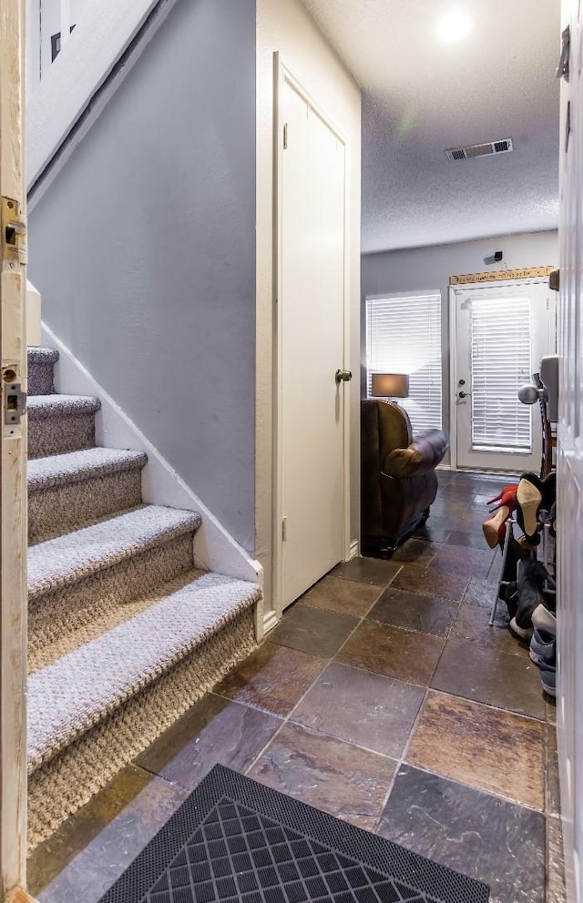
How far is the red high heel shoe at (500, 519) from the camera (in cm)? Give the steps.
Opposite edges: (514, 484), (490, 548)
Physical size parallel to the image plane ≈ 29.7 cm
Size in the image = √((514 - 490)² + (548 - 484)²) = 68 px
Focal length ≈ 530 px
Distance = focal length × physical size / size in the image = 530 × 29.7 / 68 = 231.5 cm
